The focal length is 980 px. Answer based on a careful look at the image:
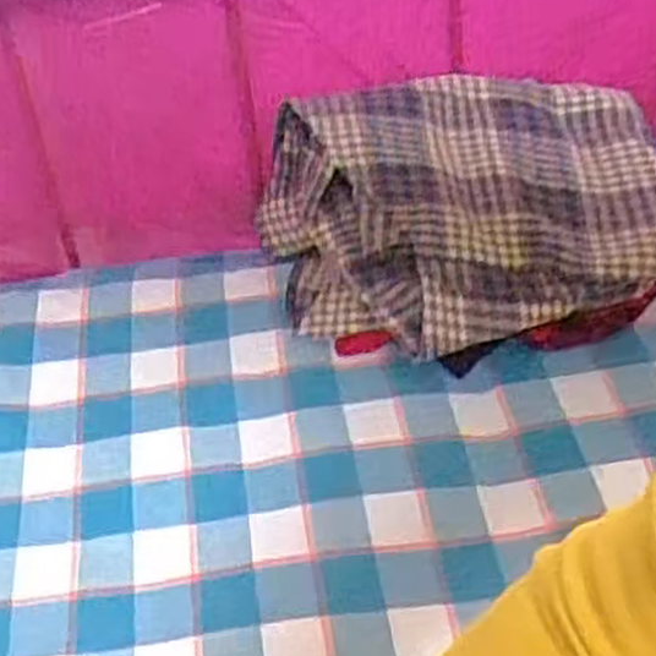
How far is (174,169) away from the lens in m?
1.053

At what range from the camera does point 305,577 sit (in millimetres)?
672

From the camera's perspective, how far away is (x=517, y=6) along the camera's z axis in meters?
0.877

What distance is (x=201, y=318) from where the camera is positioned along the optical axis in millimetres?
858

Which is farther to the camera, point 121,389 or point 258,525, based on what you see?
point 121,389

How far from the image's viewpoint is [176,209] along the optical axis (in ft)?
3.604

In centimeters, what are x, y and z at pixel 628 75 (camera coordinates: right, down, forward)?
(30.4, -25.6, 99.8)

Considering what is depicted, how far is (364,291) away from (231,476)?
188mm

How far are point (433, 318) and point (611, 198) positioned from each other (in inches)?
7.24

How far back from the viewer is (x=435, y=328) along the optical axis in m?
0.785

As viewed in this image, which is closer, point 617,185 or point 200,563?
point 200,563

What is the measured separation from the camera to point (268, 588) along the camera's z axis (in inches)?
26.23

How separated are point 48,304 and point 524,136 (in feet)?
1.469

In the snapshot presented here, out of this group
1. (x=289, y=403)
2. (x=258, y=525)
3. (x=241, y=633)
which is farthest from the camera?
(x=289, y=403)

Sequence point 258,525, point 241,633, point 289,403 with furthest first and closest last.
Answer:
point 289,403, point 258,525, point 241,633

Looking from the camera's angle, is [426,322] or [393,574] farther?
[426,322]

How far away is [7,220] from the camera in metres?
0.981

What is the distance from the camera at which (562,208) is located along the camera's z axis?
0.813m

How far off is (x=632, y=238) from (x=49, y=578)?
521 millimetres

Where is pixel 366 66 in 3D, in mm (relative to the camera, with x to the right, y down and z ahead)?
(39, -265, 989)

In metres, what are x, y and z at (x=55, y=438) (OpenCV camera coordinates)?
(-0.218, 0.089, 0.773)

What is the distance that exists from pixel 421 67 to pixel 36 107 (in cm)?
39.2

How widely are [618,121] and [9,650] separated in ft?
2.162
